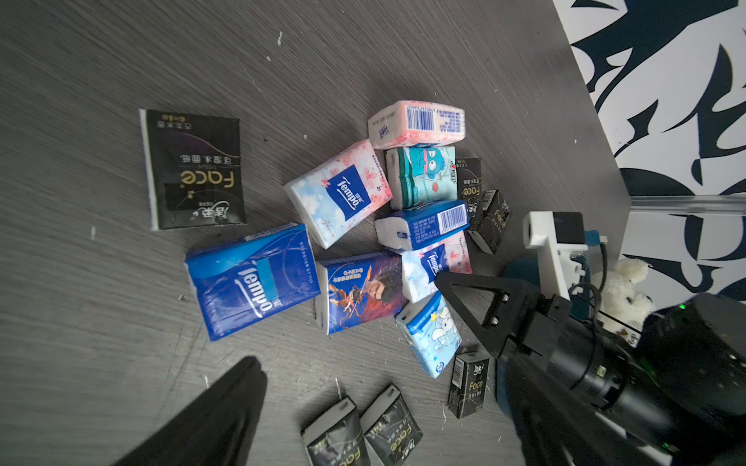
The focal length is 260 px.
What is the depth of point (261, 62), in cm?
18.8
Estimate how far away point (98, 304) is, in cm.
14.9
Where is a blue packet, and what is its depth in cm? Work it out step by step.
Position in the image: (252, 277)
Opposite edges: (243, 238), (269, 316)
Span in pixels = √((269 − 243)² + (316 − 238)²) = 82 px
Physical span ≈ 5.1 cm
Distance = focal length × physical span / span in pixels = 260 × 5.1 / 82 = 16.2 cm
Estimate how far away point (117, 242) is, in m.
0.152
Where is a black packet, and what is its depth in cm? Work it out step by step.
Position in the image: (392, 431)
Opposite edges: (366, 441), (412, 416)
Span in pixels = √((412 − 366)² + (441 − 416)²) = 52 px
Physical span ≈ 5.0 cm
Distance = focal length × physical span / span in pixels = 260 × 5.0 / 52 = 25.0 cm
